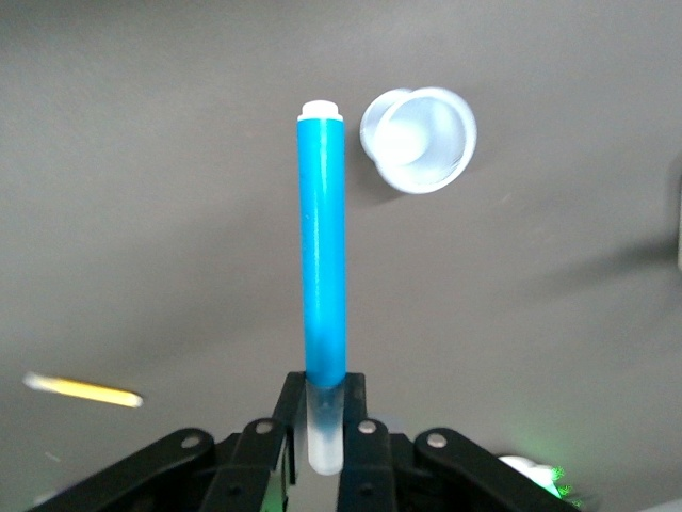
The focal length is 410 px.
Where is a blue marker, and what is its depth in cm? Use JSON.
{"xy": [321, 123], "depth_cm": 12.8}
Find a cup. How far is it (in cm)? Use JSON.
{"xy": [418, 133], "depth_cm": 44.9}
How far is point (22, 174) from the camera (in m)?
0.44
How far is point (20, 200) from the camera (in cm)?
44.8
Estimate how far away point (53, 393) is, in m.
0.55
